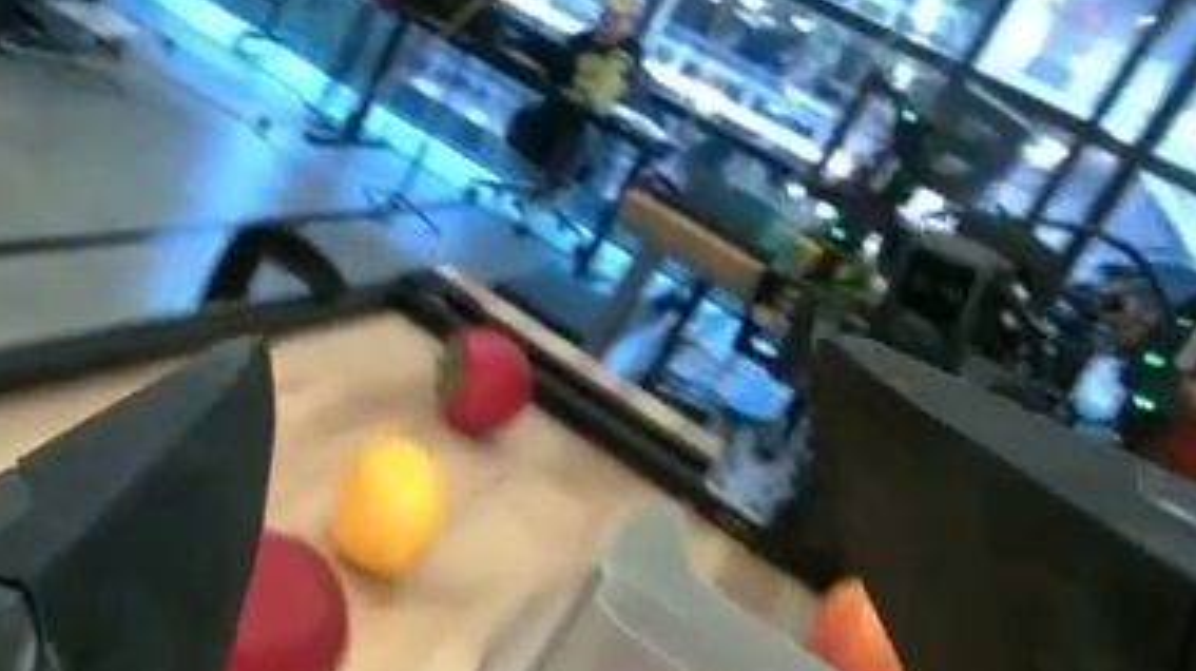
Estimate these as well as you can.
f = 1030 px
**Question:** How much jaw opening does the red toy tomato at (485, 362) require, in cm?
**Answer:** About 6.4 centimetres

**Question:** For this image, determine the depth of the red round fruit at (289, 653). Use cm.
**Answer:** About 35.3 centimetres

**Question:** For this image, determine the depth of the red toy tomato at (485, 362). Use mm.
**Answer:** About 684 millimetres

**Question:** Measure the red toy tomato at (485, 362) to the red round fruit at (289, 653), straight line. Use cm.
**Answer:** About 34.4 centimetres

